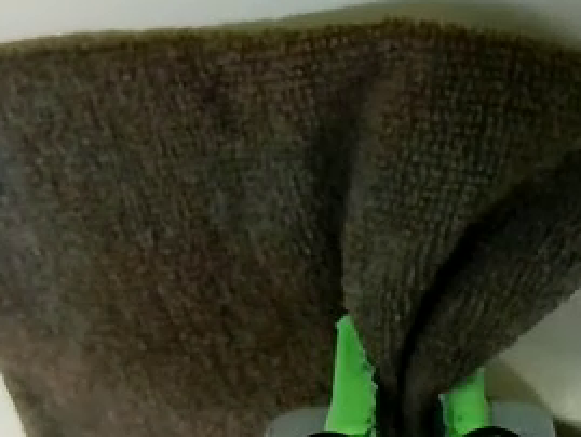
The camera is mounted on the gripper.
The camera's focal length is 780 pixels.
Which is the more distant of pixel (404, 375) and pixel (20, 87)? Reply in plain English.
Comparing how far pixel (404, 375) and pixel (20, 87) are from the camera, the farther is pixel (20, 87).

Q: distance between pixel (37, 319) and pixel (493, 94)? Reply in plain English.
The 3D distance between pixel (37, 319) and pixel (493, 94) comes to 11.3 centimeters.

Between pixel (353, 120) and pixel (284, 44), how far is it? Reply in plain English.
Taking depth into account, pixel (284, 44) and pixel (353, 120) are 1.8 centimeters apart.

What's the z-distance of pixel (262, 418) from the camera? Reply in plain English.
Pixel (262, 418) sits 16.5 centimeters from the camera.

Which object lies further away from the lens, pixel (353, 120) or pixel (37, 319)? Reply in plain English.
Comparing how far pixel (353, 120) and pixel (37, 319) are from the camera, the farther is pixel (37, 319).

What's the depth to pixel (284, 44)? Reply in plain English.
Along the camera's viewing axis, pixel (284, 44) is 13.7 centimeters out.

Between pixel (262, 418) and pixel (20, 87), how far is it? Reply in plain English.
distance from pixel (20, 87) to pixel (262, 418) is roughly 8.5 centimeters

